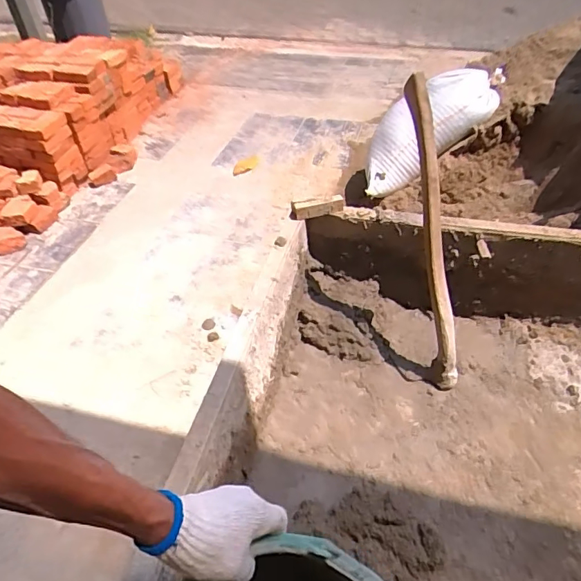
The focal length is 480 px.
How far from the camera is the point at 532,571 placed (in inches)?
36.41

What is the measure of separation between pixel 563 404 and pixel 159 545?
3.528ft

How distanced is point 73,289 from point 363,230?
3.201 ft

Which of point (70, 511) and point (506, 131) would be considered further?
point (506, 131)

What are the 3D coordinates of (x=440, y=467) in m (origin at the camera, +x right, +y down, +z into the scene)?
(0.335, 0.395, 1.079)

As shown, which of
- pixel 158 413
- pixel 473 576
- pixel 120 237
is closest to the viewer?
pixel 473 576

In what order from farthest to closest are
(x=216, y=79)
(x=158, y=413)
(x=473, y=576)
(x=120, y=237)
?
(x=216, y=79) → (x=120, y=237) → (x=158, y=413) → (x=473, y=576)

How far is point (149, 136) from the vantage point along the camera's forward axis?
220.8 centimetres

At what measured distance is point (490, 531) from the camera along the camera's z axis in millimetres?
971

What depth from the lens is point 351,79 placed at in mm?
2555

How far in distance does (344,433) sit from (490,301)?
0.539 m

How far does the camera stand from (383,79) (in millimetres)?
2515

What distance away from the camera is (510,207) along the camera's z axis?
5.123ft

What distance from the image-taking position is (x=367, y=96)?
2520mm

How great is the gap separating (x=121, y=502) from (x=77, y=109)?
5.920ft

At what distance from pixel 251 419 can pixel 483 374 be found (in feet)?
2.048

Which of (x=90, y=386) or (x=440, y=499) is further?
(x=90, y=386)

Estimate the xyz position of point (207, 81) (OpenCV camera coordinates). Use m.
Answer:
(-0.461, -1.164, 2.696)

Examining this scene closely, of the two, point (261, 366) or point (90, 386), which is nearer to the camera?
point (261, 366)

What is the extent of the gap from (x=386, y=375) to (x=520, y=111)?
0.931m

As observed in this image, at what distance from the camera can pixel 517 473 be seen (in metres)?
1.046

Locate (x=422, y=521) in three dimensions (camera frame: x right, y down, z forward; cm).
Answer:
(26.9, 47.0, 98.1)

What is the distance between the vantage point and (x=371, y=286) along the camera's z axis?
1367mm
